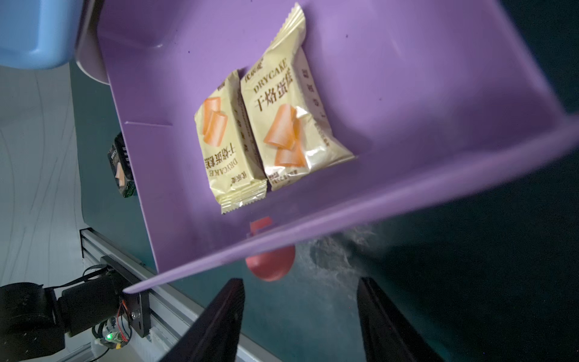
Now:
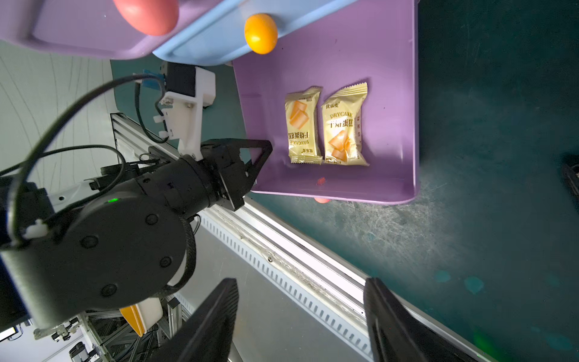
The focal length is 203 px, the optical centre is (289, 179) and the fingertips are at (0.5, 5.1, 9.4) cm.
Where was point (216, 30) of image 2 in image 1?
out of view
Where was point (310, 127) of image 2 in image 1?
[233, 131]
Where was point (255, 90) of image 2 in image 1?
[158, 116]
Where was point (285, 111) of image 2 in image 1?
[196, 124]
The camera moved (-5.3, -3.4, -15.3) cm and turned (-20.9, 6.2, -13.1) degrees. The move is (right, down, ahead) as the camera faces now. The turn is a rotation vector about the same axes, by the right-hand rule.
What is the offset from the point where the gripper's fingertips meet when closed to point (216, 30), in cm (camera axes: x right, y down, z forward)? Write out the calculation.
In image 1: out of view, so can't triangulate
Depth by eye: about 14.2 cm
Right of the camera: about -5.2 cm
Down from the camera: about -9.7 cm
Offset = (right, down, depth) - fingertips = (-5.2, -9.7, 14.2) - (0.5, 5.1, 9.4) = (-5.7, -14.8, 4.8) cm
Would the fingertips close on that exact spot? no
